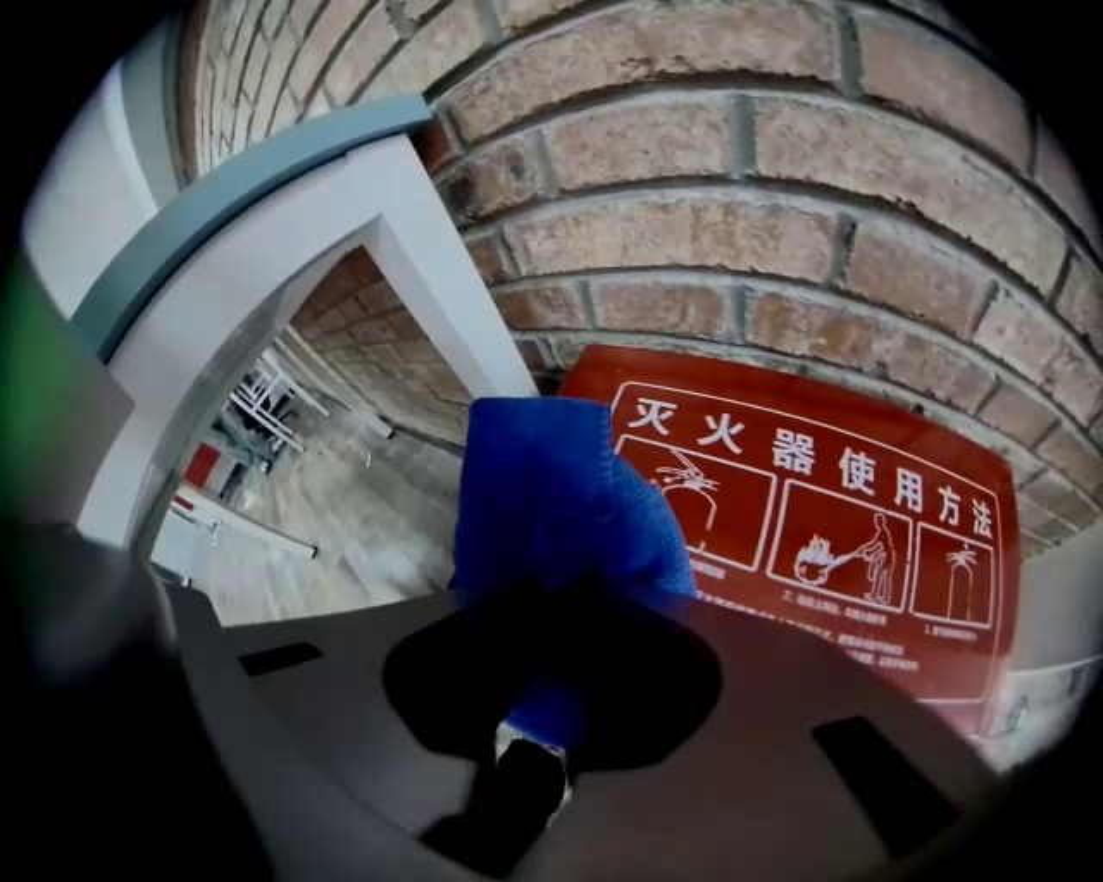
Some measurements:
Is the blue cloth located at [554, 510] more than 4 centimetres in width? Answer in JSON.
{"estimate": true}
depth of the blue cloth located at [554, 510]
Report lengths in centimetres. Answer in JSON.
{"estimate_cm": 10.7}
